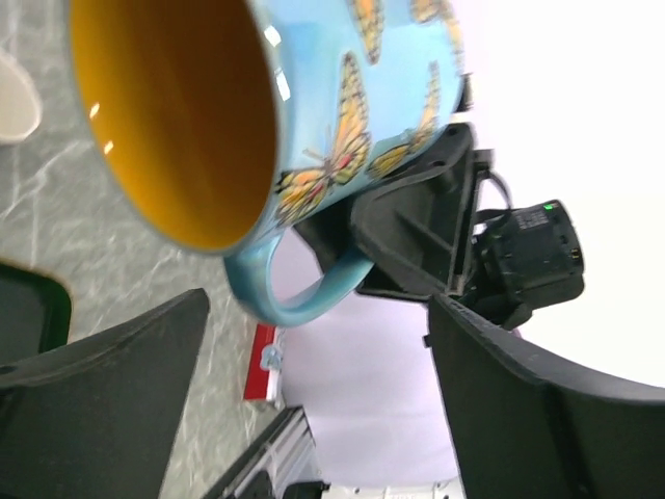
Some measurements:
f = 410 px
**How far would I have to move to get from the spot at pixel 109,237 to the spot at pixel 214,315 in a straight line?
[A] 0.217 m [B] 0.382 m**
[A] 0.217 m

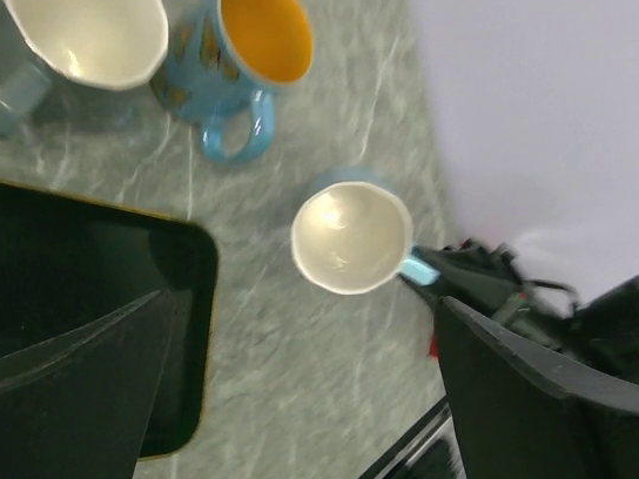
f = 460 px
**How far would I have to move to get from the spot at pixel 275,426 to the spot at pixel 378,434 in a straight line?
[A] 0.109 m [B] 0.160 m [C] 0.074 m**
[B] 0.160 m

